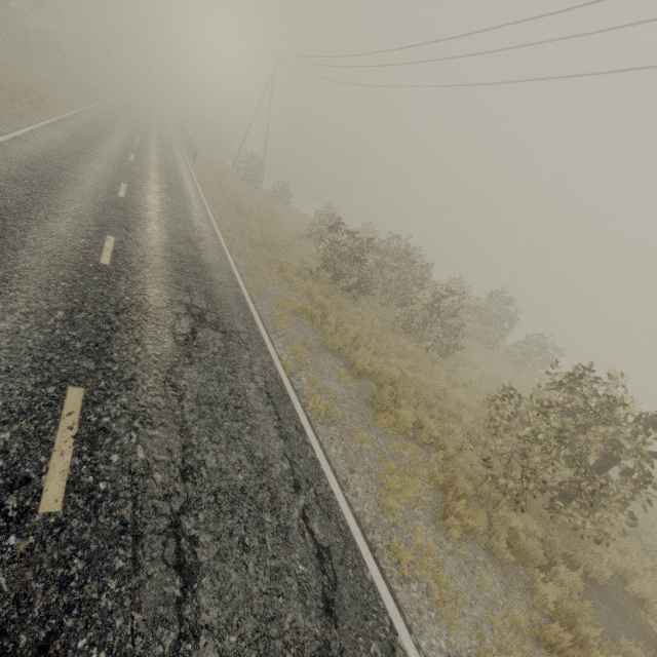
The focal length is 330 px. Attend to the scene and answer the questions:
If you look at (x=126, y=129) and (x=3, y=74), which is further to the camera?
(x=126, y=129)

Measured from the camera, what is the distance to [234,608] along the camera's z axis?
3270 millimetres

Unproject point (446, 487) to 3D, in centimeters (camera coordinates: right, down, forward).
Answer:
(248, 335, 693)

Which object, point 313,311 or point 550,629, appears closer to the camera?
point 550,629

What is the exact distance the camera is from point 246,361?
23.0 feet

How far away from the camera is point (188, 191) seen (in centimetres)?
1769

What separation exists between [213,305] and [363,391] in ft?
14.9

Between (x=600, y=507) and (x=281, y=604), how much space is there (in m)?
7.82

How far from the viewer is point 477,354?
57.4ft

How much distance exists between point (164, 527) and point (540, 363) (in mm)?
21617

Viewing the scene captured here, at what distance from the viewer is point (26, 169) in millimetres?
9867

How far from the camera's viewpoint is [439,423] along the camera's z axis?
8.61 metres

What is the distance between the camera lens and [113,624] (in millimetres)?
2762

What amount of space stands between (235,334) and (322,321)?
14.6 ft

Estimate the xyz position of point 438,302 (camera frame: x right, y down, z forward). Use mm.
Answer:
(4698, -1114, 13984)

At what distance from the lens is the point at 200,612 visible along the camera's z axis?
10.2 feet

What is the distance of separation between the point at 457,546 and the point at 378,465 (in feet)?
6.03

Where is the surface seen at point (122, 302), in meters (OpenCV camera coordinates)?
(-4.11, -0.52, 6.56)

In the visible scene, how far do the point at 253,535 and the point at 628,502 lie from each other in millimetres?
8263

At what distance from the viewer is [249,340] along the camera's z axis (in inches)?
309

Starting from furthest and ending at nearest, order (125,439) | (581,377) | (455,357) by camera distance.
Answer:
(455,357) > (581,377) > (125,439)

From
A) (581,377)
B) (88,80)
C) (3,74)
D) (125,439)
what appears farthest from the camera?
(88,80)
